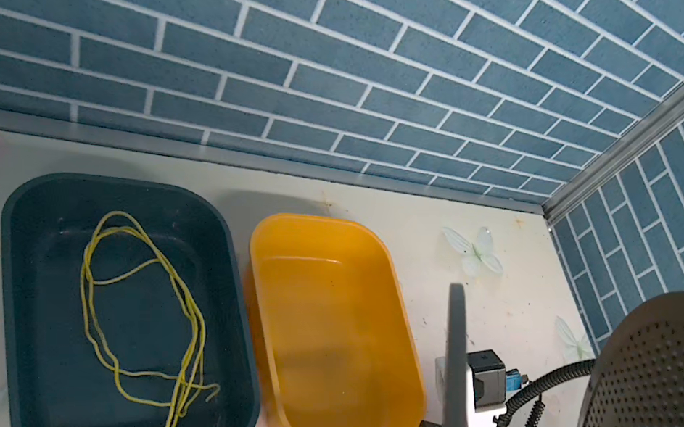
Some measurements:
1. Tell me the distance from the camera to the yellow bin located at (331, 324). (in cm) Answer in JSON.
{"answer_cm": 57.1}
2. The dark teal tray located at (45, 324) or the spot at (659, 235), which one's closer? Answer in JSON.
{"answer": "dark teal tray located at (45, 324)"}
3. Tell me: the spot at (455, 248) or the spot at (55, 126), which is nearer the camera? Answer in JSON.
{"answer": "spot at (55, 126)"}
4. what is distance of the spot at (574, 81) to the camera
(in cm) Answer in JSON.
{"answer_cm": 68.4}
5. I need to know which is nearer the camera, the spot at (667, 22) or the spot at (289, 382). Answer in JSON.
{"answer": "spot at (289, 382)"}
6. Range to the spot at (653, 172), in cm? Answer in JSON.
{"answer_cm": 77.5}
7. Using depth, how far is the dark teal tray located at (45, 324) from the yellow bin located at (331, 324), in cm? Answer in JSON.
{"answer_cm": 25.8}
